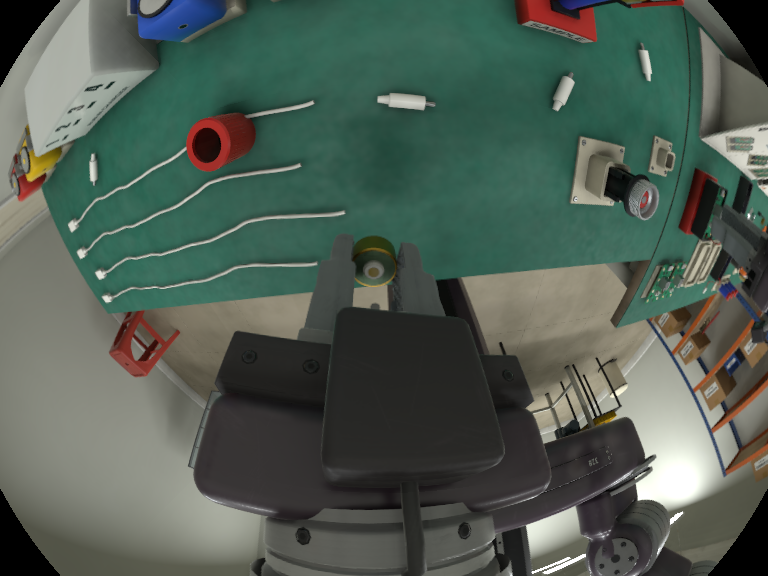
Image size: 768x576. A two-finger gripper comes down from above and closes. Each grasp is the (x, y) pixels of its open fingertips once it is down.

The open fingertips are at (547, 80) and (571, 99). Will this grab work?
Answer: Yes

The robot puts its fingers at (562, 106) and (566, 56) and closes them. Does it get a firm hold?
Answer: No

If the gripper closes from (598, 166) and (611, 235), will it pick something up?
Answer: No

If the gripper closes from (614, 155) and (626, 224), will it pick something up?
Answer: Yes

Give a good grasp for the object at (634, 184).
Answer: [[615, 217], [637, 159]]

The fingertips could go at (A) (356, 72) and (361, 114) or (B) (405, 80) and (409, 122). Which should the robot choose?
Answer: B

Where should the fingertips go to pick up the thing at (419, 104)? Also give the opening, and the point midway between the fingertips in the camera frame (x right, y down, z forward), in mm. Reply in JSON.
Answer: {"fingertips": [[405, 120], [407, 83]], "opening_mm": 33, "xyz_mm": [18, -150, 172]}

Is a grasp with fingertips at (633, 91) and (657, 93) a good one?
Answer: No

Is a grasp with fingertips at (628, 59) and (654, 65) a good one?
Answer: Yes

